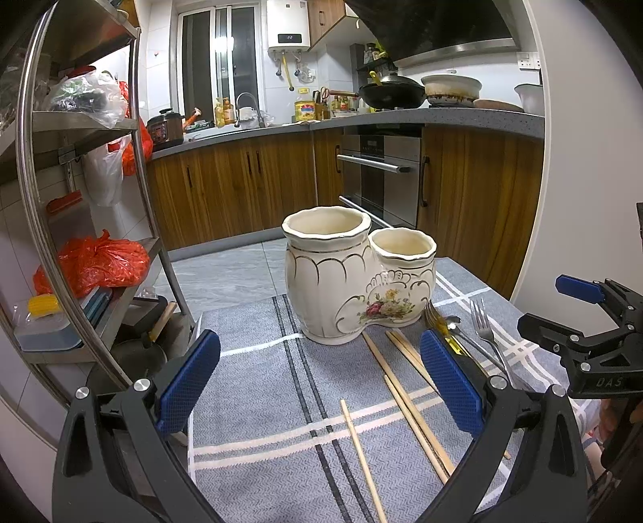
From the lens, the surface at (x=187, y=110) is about 1.655 meters away.
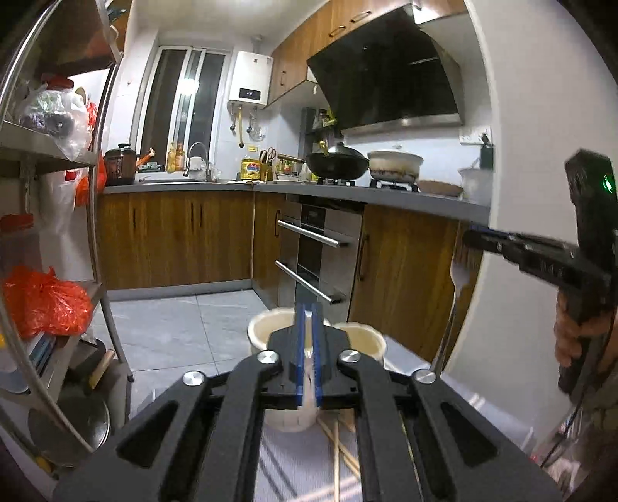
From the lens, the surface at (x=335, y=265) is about 0.868 meters away.
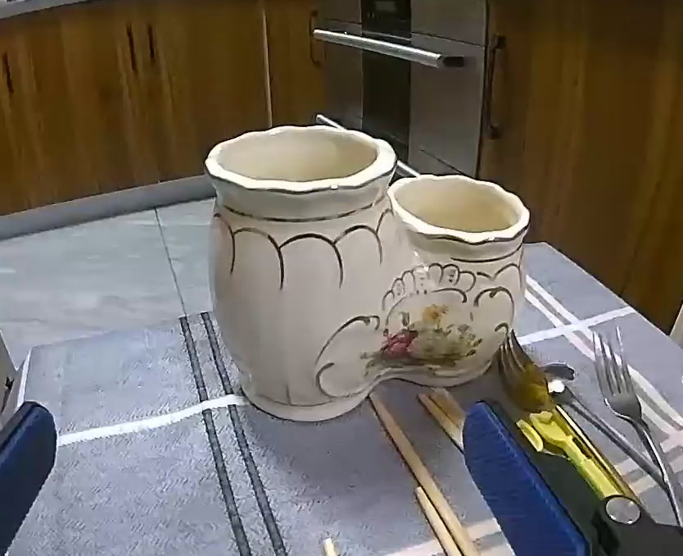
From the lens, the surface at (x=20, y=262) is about 1.335 meters away.
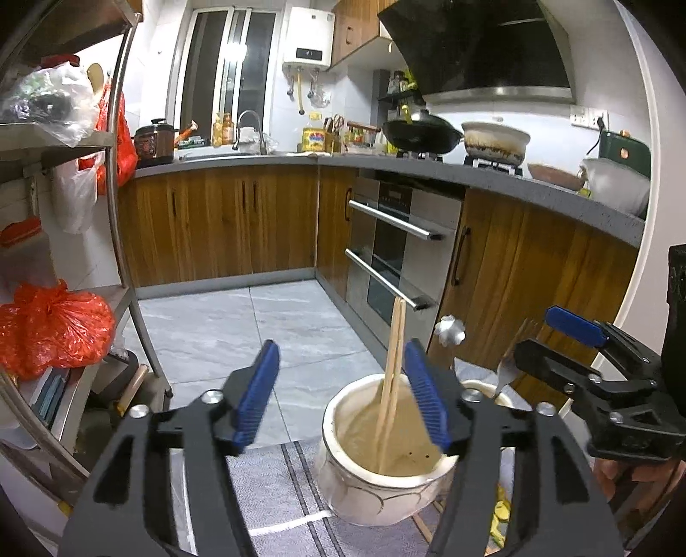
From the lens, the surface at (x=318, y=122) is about 1.632 meters away.
